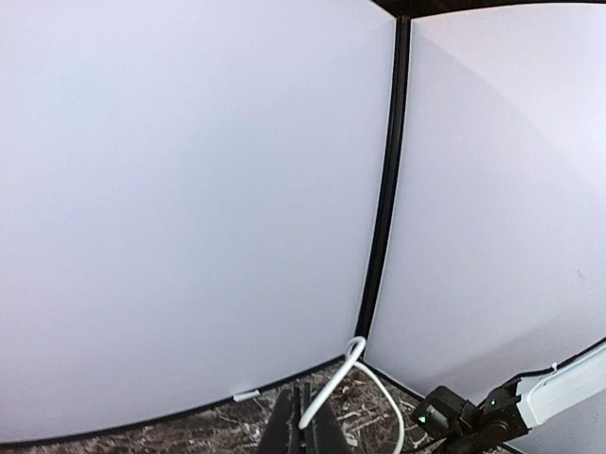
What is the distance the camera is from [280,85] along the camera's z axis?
561mm

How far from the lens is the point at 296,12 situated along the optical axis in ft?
1.76

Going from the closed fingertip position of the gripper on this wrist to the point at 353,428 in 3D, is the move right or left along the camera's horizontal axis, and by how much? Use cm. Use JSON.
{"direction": "right", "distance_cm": 11.8}

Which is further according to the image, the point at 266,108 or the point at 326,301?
the point at 326,301

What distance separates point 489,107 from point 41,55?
0.82m

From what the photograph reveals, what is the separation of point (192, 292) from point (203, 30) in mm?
450

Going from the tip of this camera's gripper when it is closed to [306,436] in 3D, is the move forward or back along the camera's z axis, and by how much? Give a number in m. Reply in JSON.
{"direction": "back", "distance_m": 0.026}

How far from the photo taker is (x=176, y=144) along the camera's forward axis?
1.563 feet

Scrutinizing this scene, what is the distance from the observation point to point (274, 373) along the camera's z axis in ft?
2.40

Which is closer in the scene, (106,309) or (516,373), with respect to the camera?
(106,309)

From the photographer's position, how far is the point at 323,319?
79.1 centimetres

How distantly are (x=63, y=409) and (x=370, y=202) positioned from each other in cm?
82.0

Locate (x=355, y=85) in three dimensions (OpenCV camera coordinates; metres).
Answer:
(0.136, -0.320, 0.675)

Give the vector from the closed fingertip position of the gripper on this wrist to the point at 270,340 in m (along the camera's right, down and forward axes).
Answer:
(-0.058, 0.199, 0.607)

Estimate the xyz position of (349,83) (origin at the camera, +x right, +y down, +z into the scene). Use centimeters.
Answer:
(12.0, -31.8, 66.2)

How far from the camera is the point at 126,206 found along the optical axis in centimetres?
45.0

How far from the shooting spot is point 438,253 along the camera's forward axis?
717 millimetres

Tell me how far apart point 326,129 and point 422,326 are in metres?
0.53

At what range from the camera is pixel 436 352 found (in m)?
0.72

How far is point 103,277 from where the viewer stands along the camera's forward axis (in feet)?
1.47

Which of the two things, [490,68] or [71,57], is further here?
[490,68]

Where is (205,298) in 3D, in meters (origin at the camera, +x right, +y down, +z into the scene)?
(-0.164, 0.129, 0.574)

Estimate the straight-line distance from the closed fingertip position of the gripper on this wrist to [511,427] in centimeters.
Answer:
39.2

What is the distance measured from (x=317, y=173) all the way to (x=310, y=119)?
11.4 cm

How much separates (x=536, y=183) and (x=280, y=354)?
0.68 metres

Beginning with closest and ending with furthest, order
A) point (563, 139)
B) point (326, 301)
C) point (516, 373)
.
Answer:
point (563, 139) → point (516, 373) → point (326, 301)

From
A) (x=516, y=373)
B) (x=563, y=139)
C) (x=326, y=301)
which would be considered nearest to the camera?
(x=563, y=139)
